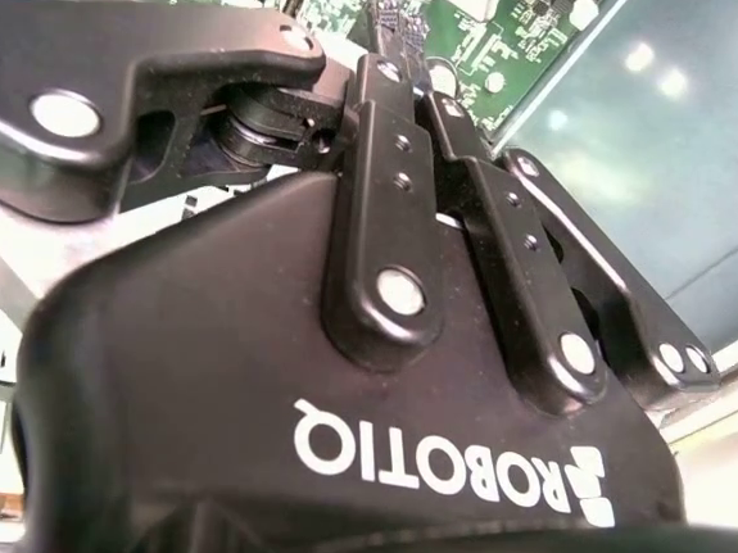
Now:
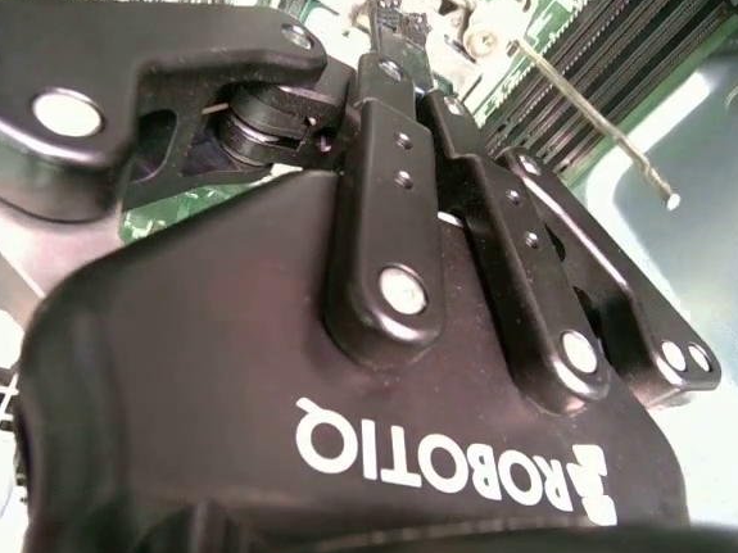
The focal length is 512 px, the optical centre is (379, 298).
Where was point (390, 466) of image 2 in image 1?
moved
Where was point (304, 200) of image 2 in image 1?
moved
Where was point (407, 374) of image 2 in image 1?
moved
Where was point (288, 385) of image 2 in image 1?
moved
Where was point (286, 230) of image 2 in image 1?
moved
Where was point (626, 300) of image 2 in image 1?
on the gripper
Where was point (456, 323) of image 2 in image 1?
moved
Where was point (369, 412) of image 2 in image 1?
moved
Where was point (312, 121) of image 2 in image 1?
moved
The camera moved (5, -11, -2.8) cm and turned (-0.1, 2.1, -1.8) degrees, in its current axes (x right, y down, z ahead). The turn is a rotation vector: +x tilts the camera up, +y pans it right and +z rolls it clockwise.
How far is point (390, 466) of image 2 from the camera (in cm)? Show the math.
Same point in image 1: it moved, so can't triangulate
Depth by eye ≈ 6.4 cm
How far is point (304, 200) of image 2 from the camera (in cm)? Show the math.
Same point in image 1: it moved, so can't triangulate
Depth by eye ≈ 8.8 cm
